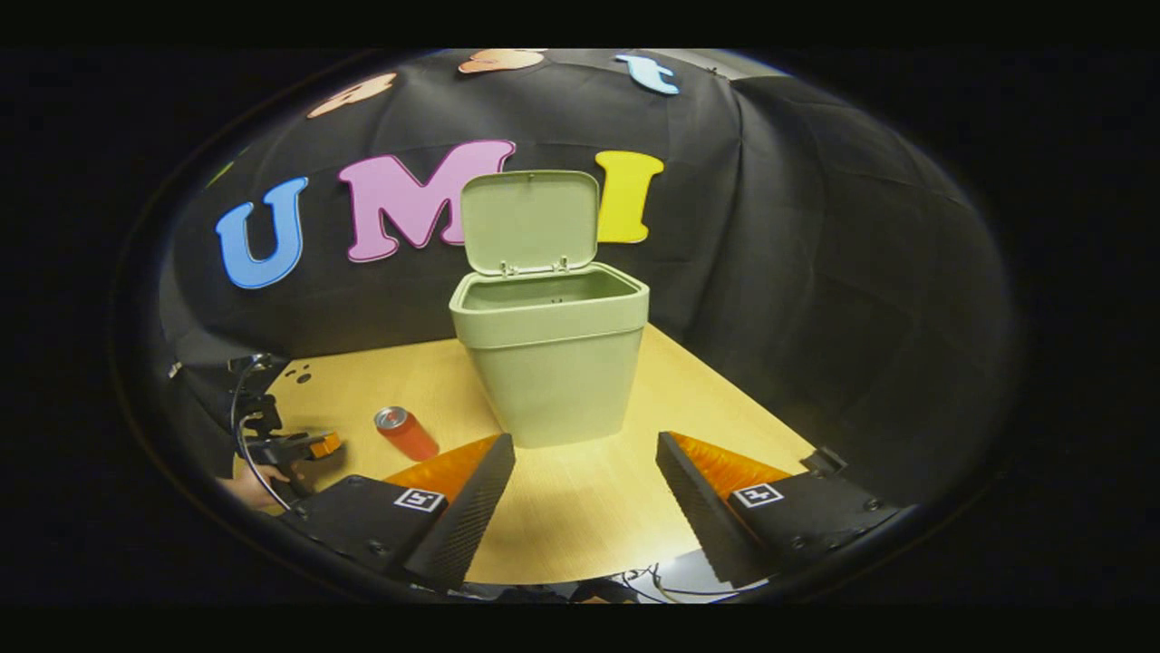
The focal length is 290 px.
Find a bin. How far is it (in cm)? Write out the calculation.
Position in the image: (551, 358)
Endpoints: (449, 308), (648, 308)
Apparent size = 648 - 449 = 199 px
Actual size ≈ 20.8 cm
Distance = focal length × actual size / apparent size = 290 × 20.8 / 199 = 30.3 cm
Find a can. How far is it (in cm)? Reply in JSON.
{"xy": [405, 433], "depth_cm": 32.2}
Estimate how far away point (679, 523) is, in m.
0.27
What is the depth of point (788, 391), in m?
0.76
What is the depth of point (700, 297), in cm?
92.6
